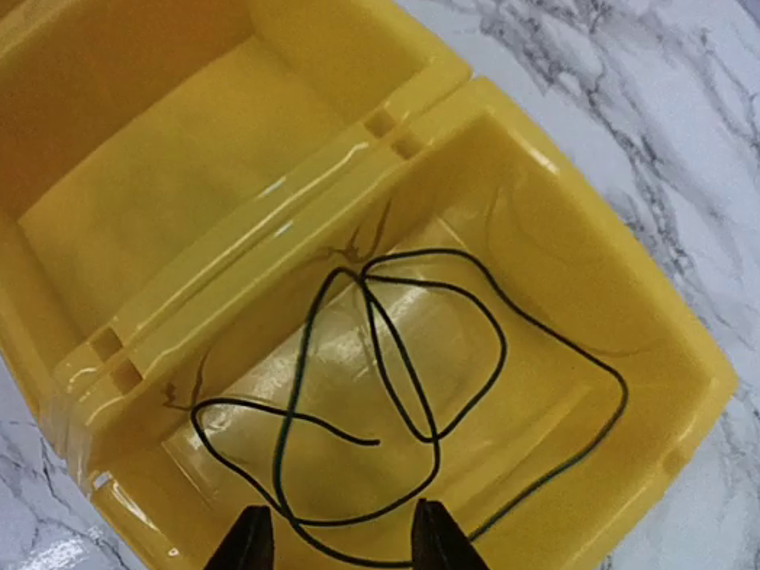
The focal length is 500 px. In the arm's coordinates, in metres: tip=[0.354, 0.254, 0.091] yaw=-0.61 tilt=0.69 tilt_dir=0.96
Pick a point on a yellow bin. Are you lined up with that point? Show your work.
Yellow bin: pixel (171, 125)
Spot straight below the gripper: (343, 467)
Gap right in the image ~ -0.075 m
Gap up in the image ~ 0.142 m
Image right, in the arm's axes = (cos(yaw), sin(yaw)) = (cos(-0.61), sin(-0.61)) = (0.820, -0.573)
Image up, in the arm's axes = (-sin(yaw), cos(yaw)) = (0.573, 0.820)
Move = gap right * image right + gap up * image up = -0.075 * (0.820, -0.573) + 0.142 * (0.573, 0.820) = (0.020, 0.159) m
Target = tip + move = (0.354, 0.254) + (0.020, 0.159) = (0.374, 0.413) m
Length of the move = sqrt(0.020**2 + 0.159**2) = 0.160 m
Lined up (within 0.02 m)? 0.160 >= 0.02, so no
